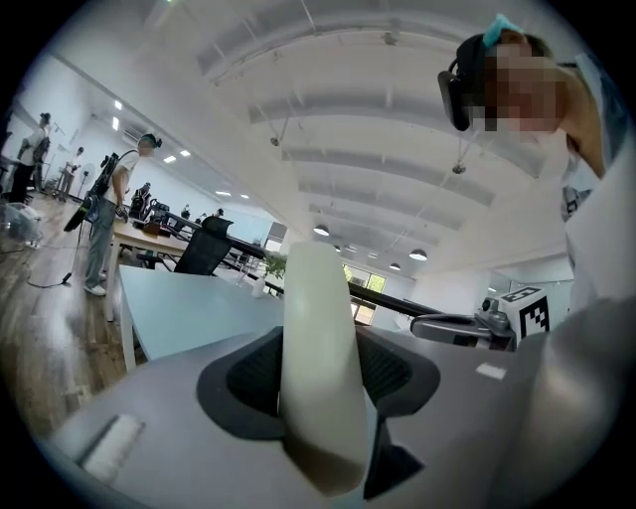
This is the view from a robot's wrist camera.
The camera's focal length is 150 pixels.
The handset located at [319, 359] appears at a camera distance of 0.09 m.
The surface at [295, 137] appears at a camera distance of 2.87 m.
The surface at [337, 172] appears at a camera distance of 3.69 m.
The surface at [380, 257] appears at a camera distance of 6.07 m.
